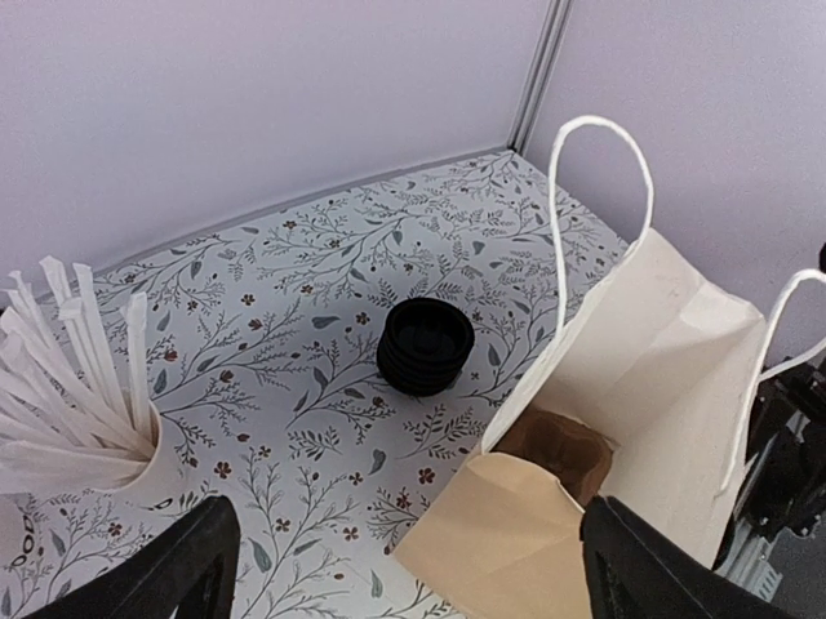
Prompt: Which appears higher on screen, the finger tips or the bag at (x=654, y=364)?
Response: The bag at (x=654, y=364)

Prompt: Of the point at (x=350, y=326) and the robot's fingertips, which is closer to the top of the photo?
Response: The point at (x=350, y=326)

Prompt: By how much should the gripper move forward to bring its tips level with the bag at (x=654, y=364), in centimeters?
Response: Roughly 19.2 centimeters

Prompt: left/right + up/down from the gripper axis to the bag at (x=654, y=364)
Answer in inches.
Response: Right 7.5 inches and down 3.4 inches

